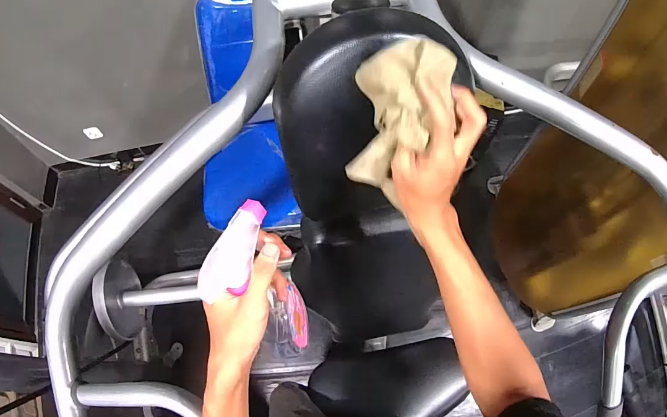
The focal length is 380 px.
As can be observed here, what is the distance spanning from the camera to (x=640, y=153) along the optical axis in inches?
17.25

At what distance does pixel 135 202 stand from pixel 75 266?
0.129 meters

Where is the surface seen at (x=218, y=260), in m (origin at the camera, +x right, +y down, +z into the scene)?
(-0.089, 0.042, 0.285)

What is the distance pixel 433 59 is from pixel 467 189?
129.4 cm

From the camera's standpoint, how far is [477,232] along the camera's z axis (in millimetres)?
1477

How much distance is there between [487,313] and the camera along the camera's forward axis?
35.9 cm

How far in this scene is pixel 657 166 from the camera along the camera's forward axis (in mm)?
430

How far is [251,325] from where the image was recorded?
29.6 centimetres

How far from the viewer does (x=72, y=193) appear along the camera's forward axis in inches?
62.96

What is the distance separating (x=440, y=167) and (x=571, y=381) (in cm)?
139.1

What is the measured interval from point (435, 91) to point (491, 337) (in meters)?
0.253

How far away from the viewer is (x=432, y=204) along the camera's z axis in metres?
0.368

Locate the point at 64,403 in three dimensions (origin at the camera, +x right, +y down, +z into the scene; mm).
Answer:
(-373, 284, 381)

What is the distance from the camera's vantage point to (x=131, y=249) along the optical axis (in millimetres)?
1441

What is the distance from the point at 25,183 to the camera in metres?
1.578

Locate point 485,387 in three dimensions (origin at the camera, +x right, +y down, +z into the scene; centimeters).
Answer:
(15.9, 19.5, 35.2)

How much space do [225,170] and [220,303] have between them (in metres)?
0.970

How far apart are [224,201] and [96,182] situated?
92.5 cm
